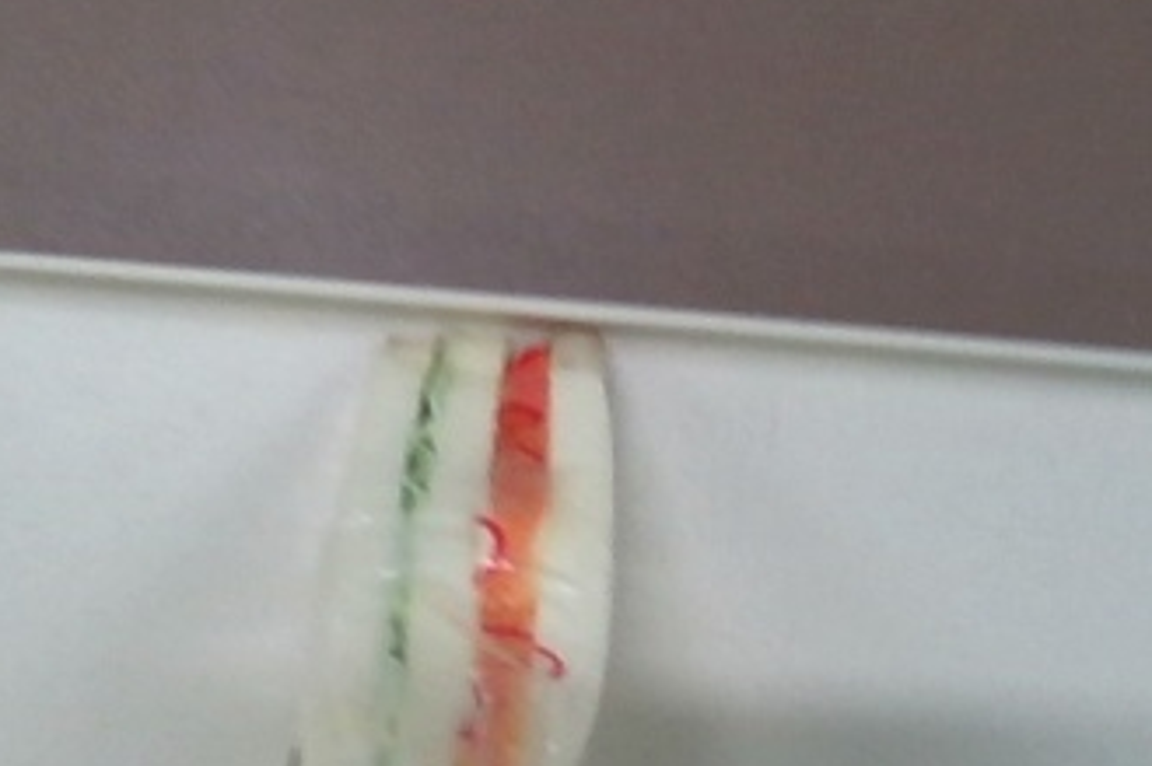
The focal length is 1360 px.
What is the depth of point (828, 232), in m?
0.290
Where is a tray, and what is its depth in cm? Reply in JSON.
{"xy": [1048, 722], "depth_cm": 29.4}
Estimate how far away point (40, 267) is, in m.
0.286
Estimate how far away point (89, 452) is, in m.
0.289
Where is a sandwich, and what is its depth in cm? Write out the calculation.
Position in the image: (449, 722)
Edges: (306, 675), (596, 705)
Size in pixels = sqrt((596 - 306)^2 + (705 - 675)^2) = 292 px
Real size: about 5.2 cm
Distance = focal length * real size / size in pixels = 1360 * 5.2 / 292 = 24.2 cm
